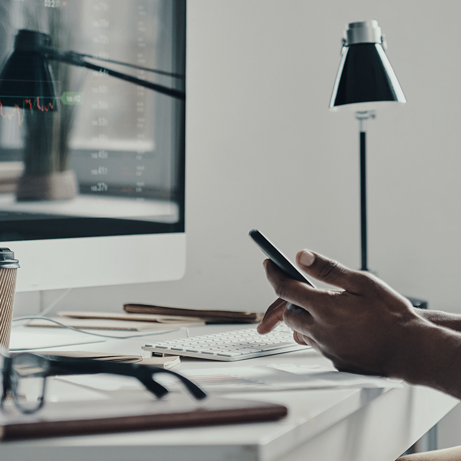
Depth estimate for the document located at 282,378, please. 1.00 m
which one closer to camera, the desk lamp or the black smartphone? The black smartphone
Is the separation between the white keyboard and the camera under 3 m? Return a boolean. True
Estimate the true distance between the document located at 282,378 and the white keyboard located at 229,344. 0.20 m
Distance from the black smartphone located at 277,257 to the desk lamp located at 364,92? 0.54 m
